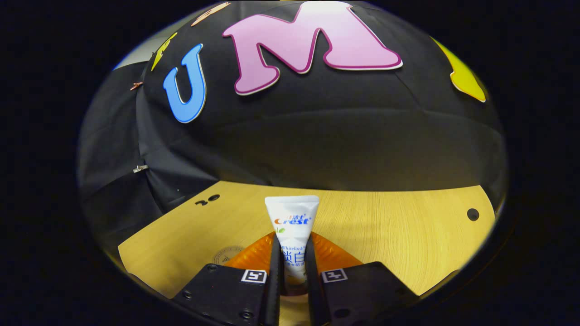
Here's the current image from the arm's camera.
[request] I want to know how far the toothpaste at <292, 227> is from the camera.
[a] 58.2 centimeters
[b] 32.5 centimeters
[c] 18.2 centimeters
[d] 10.2 centimeters
[reply] [d] 10.2 centimeters
[request] I want to know how far the surface at <390, 124> is from the camera.
[a] 43.7 centimeters
[b] 21.6 centimeters
[reply] [b] 21.6 centimeters
[request] I want to know how far the coaster at <226, 255> is from the camera.
[a] 16.3 centimeters
[b] 49.6 centimeters
[c] 23.6 centimeters
[d] 34.2 centimeters
[reply] [c] 23.6 centimeters
